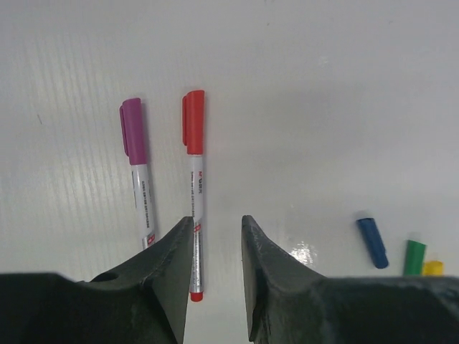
- Would you mind estimating how wide the red cap located at (193, 100) is? Tell me briefly.
- 1.5cm, roughly.
- i wonder if the purple cap located at (131, 107) is wider than 3.3cm
True or false?
- False.
- So how far is the purple cap located at (131, 107) from the red cap located at (193, 100)? Tell me briefly.
- Somewhere around 3.9cm.
- what length is the red cap located at (193, 100)
Tell me briefly.
- 4.1cm or so.
- Check the length of the purple cap located at (131, 107). Tell me briefly.
- It comes to about 4.1cm.
